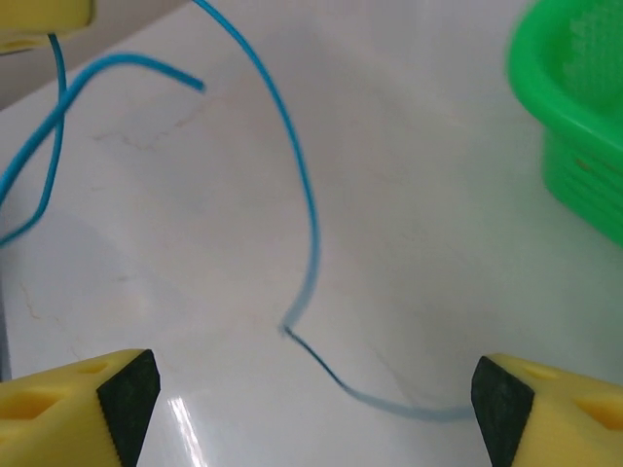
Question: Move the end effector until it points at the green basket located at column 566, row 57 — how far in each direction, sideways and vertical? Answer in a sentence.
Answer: Before approaching the green basket, the arm must first move 13.3 cm right and 6.5 cm up.

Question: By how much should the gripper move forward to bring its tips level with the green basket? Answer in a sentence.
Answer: The gripper's remaining advance to be level with the green basket is 15.4 cm.

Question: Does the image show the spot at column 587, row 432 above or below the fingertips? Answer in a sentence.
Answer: In the image, the spot at column 587, row 432 is below the fingertips.

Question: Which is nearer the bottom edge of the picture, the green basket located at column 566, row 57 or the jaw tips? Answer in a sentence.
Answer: The jaw tips are nearer the bottom of the picture than the green basket located at column 566, row 57.

